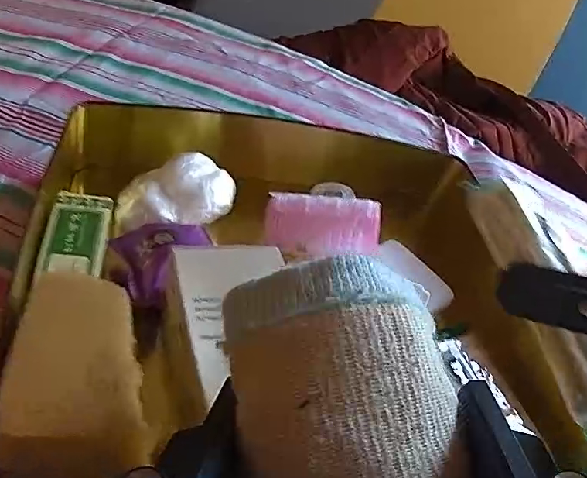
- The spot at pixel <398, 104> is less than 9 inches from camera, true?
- No.
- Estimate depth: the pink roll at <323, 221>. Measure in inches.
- Approximately 11 inches.
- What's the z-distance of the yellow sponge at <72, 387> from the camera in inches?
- That's 5 inches.
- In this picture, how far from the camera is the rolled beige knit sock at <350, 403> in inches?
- Approximately 4 inches.
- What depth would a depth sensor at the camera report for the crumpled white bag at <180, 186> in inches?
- Its depth is about 10 inches.
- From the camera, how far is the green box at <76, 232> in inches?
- Close to 9 inches.
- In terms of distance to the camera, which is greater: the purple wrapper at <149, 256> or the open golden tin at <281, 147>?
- The open golden tin is further away.
